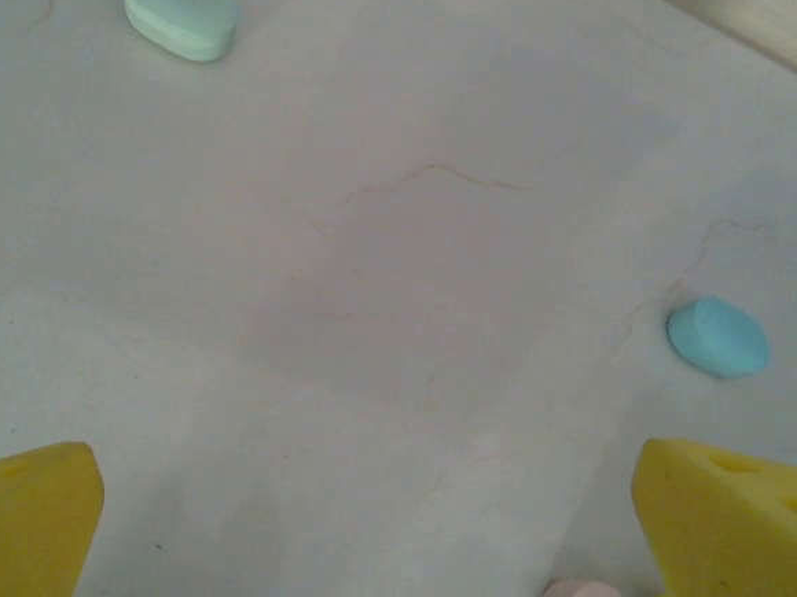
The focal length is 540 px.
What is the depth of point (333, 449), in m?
0.240
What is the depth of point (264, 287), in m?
0.258
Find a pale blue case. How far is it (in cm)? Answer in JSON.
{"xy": [717, 338], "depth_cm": 31.8}
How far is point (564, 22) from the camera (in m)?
0.430
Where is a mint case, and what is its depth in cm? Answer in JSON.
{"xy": [182, 11], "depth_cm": 27.2}
